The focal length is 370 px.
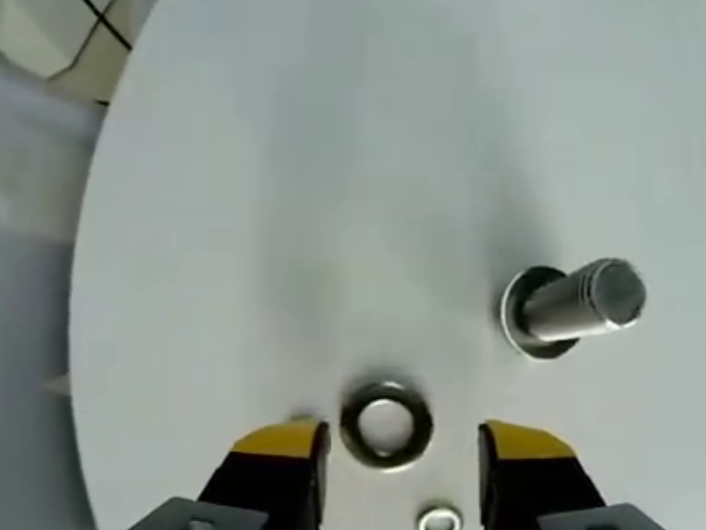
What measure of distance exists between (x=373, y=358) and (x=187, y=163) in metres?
0.134

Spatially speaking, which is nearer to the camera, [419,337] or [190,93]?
[419,337]

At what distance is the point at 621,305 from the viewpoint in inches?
2.83

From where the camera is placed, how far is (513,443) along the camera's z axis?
82 mm

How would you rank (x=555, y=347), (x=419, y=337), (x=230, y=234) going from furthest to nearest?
(x=230, y=234), (x=419, y=337), (x=555, y=347)

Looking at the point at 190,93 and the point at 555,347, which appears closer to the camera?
the point at 555,347

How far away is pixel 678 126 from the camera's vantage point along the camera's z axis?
14.6 cm

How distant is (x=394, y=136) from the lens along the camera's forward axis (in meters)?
0.162

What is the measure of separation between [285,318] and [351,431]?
0.053 metres

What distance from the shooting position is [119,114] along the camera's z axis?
19.5 centimetres

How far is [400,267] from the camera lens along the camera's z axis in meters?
0.148

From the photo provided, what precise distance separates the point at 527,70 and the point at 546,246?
0.330 ft

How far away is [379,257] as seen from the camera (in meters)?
0.150

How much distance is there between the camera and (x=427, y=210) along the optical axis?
0.498 feet

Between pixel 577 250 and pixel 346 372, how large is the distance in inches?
4.38

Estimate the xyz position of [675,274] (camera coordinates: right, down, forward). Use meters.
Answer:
(0.156, 0.005, 0.130)

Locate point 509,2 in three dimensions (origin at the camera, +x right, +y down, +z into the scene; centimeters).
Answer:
(9.6, -17.0, 17.8)

